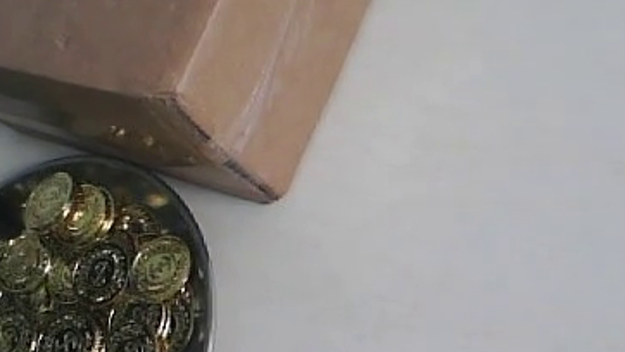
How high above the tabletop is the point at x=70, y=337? Its height is 0.7in.
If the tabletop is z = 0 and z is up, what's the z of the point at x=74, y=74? It's 4.4in up.
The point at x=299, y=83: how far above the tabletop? It's 1.4in up.
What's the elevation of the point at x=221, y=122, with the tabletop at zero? Its height is 3.0in.
